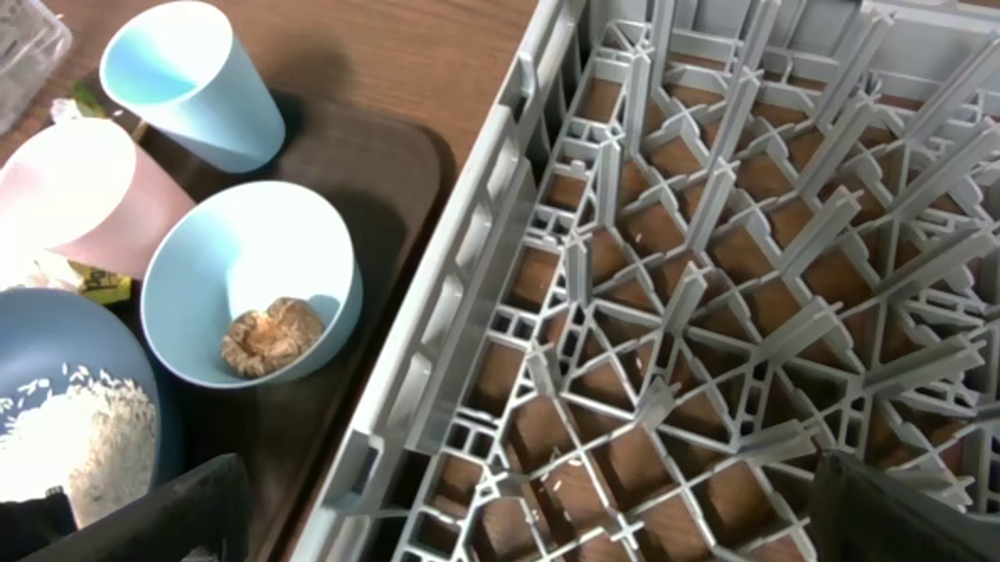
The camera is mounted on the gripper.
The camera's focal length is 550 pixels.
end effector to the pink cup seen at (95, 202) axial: 20.6 cm
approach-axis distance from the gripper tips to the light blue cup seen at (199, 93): 24.4 cm
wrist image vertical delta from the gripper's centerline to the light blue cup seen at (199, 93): up: 5.1 cm
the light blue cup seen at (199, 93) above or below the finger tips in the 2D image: above
